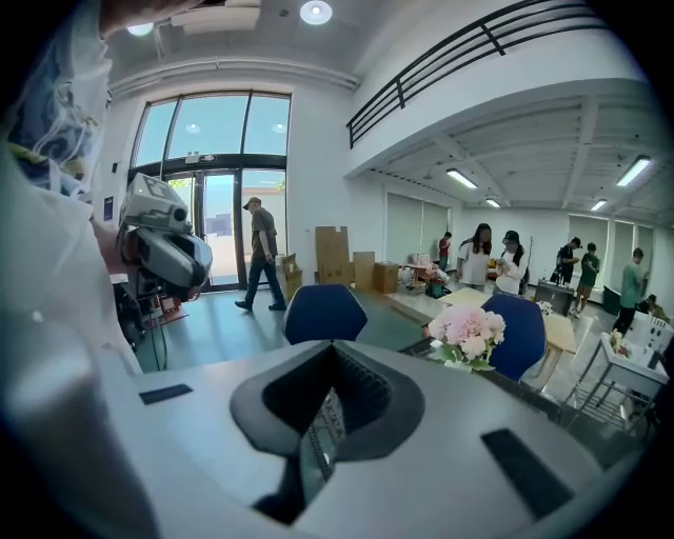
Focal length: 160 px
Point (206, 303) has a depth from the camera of 8 feet.
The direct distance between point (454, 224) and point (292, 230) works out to 19 feet.
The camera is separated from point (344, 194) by 11 feet.
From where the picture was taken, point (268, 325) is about 6 feet away.
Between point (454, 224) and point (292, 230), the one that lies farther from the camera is point (454, 224).
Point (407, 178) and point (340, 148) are 6 feet apart.
